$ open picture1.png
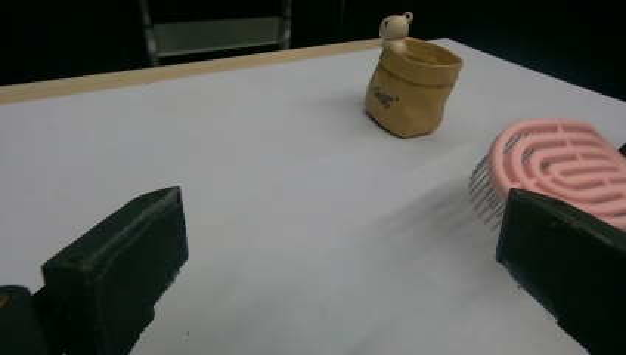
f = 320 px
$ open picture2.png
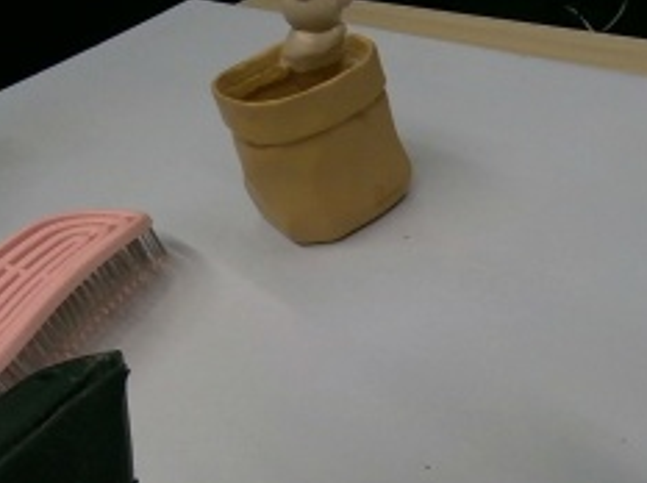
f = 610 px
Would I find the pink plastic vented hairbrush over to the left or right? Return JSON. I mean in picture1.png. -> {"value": "right"}
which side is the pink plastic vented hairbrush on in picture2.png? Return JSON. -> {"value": "left"}
